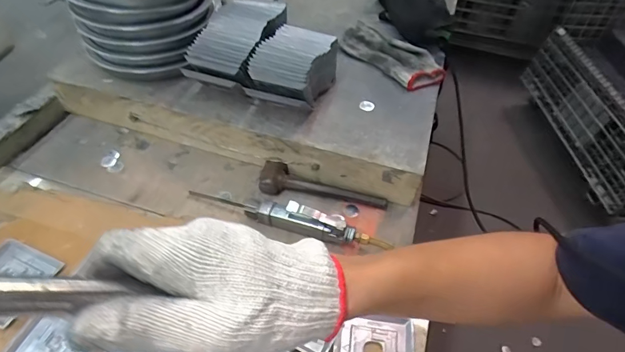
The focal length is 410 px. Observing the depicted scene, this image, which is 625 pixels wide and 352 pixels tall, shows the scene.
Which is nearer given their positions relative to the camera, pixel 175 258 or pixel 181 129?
pixel 175 258

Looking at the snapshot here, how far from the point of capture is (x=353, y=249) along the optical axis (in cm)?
55.0

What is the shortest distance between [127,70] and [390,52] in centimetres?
43.3

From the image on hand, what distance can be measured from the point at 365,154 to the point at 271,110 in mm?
162

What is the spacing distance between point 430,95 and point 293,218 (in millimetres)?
309

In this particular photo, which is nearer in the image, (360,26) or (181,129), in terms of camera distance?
(181,129)

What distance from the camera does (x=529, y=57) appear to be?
1.770 m

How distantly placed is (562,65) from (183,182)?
145.5 cm

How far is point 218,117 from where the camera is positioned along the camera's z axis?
608 millimetres

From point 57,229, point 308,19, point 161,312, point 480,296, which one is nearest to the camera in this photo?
point 161,312

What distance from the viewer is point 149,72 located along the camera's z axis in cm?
65.2

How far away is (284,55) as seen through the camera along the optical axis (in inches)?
22.96

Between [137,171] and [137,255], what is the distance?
17.80 inches

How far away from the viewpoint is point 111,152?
651 mm

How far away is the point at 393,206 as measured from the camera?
0.594 meters

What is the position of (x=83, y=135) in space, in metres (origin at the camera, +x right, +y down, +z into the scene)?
(-0.384, -0.068, 0.683)

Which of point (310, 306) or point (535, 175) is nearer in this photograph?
point (310, 306)

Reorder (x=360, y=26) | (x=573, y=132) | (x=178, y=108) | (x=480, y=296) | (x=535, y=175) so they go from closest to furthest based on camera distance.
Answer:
(x=480, y=296) → (x=178, y=108) → (x=360, y=26) → (x=573, y=132) → (x=535, y=175)

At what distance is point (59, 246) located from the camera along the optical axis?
532 mm

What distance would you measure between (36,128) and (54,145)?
3.8 cm

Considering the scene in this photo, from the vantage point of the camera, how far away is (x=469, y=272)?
1.015 ft

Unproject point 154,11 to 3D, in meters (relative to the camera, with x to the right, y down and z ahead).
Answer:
(-0.233, -0.242, 0.601)

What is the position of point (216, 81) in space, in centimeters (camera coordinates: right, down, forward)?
(-13.7, -13.4, 57.9)
